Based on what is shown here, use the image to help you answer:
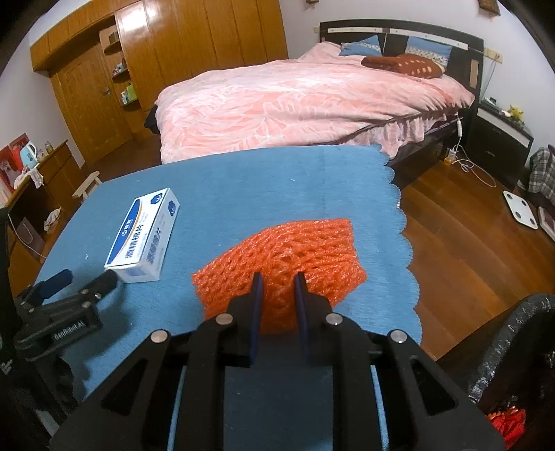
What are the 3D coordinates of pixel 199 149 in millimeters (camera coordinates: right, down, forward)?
(-163, -163, 399)

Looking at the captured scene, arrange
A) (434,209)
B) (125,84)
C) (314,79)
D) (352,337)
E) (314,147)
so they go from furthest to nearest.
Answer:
(125,84) > (434,209) > (314,79) > (314,147) > (352,337)

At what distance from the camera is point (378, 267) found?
0.504 feet

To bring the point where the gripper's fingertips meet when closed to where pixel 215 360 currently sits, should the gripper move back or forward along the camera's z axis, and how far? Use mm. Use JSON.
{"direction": "back", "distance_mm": 75}

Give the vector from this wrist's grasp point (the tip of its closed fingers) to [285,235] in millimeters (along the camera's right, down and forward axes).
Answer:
(4, -32, 11)

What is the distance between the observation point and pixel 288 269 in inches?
4.88

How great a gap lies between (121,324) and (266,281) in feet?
0.50

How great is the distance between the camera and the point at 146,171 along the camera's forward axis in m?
0.34

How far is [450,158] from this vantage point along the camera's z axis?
1014 mm

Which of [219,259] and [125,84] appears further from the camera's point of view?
[125,84]

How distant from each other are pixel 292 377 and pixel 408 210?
0.94 meters

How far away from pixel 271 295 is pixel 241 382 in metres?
0.07

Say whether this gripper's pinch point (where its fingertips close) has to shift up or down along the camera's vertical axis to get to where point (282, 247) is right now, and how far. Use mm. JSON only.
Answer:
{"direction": "up", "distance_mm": 24}

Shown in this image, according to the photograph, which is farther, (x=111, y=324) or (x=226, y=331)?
(x=111, y=324)

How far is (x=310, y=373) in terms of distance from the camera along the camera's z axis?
109mm

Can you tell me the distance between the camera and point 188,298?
0.16 metres

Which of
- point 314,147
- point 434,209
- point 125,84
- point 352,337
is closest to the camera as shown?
point 352,337

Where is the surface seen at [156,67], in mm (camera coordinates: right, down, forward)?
(-1534, -2021, 1769)

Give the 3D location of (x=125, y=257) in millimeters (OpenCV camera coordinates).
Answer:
(-139, 27, 155)

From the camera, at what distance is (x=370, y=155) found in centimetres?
25.8

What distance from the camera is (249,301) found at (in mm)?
91

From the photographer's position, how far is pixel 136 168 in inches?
66.51

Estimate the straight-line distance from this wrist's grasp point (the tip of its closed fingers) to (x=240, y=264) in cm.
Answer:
2.9

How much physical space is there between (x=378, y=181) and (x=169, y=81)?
297.5cm

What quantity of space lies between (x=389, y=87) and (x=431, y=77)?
2.593ft

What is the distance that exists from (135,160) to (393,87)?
2384 mm

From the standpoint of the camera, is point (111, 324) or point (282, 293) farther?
point (111, 324)
